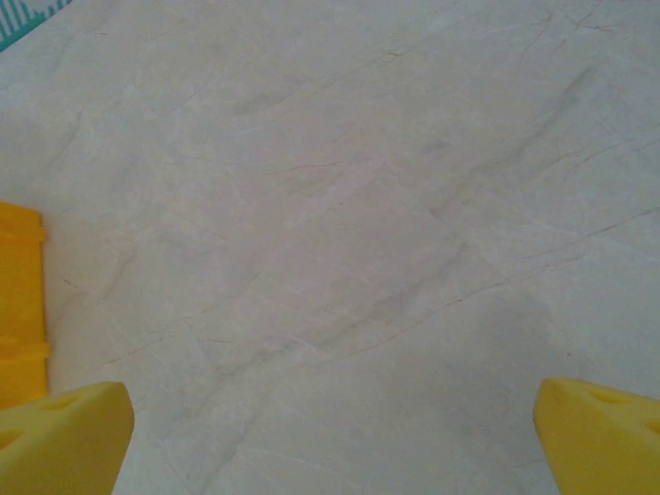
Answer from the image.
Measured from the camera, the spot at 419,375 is 0.189 metres away.
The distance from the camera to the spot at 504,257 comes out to 0.183 metres.
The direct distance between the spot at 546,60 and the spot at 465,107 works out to 0.041 metres.
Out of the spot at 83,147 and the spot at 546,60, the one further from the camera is the spot at 83,147.
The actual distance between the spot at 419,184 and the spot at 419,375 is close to 0.094 metres.
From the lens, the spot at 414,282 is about 0.198 metres away.
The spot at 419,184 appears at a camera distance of 0.205 metres.
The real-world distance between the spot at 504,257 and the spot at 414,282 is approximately 0.043 metres.
